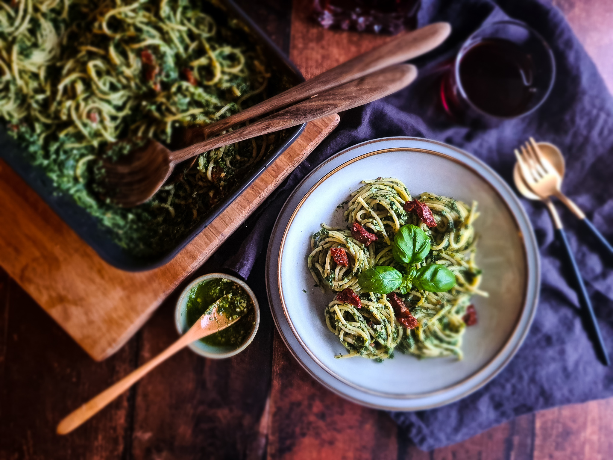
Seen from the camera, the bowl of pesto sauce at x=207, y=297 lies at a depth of 40.6 cm.
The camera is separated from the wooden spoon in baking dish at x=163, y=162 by 46.4 cm.
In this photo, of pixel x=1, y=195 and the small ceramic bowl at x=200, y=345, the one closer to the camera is the small ceramic bowl at x=200, y=345.
